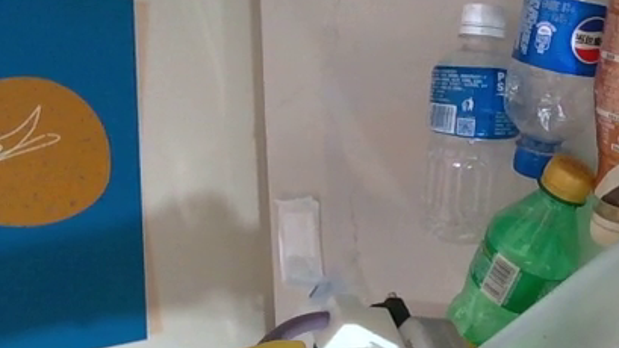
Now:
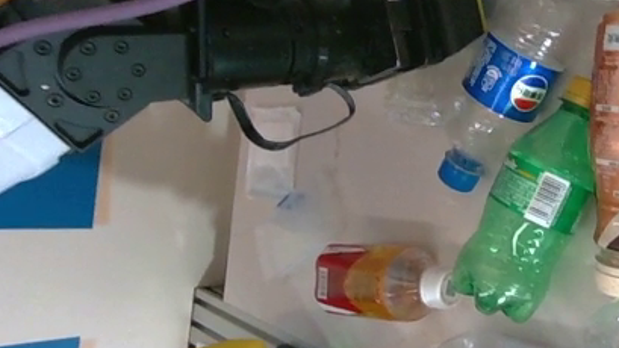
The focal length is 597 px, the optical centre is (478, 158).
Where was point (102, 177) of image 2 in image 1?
[149, 290]
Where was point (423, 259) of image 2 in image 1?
hidden
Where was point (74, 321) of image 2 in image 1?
out of view
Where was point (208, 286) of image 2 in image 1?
out of view
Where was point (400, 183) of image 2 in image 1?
[416, 265]
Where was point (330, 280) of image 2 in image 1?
out of view
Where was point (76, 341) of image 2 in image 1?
out of view
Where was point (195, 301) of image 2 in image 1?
out of view
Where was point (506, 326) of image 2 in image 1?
out of view
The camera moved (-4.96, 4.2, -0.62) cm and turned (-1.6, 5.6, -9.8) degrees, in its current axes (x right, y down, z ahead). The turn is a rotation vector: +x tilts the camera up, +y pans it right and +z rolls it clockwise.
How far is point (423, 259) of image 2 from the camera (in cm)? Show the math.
In image 1: hidden, so can't triangulate
Depth: about 46.1 cm
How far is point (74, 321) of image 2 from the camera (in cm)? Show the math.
In image 1: out of view, so can't triangulate
Depth: about 66.1 cm
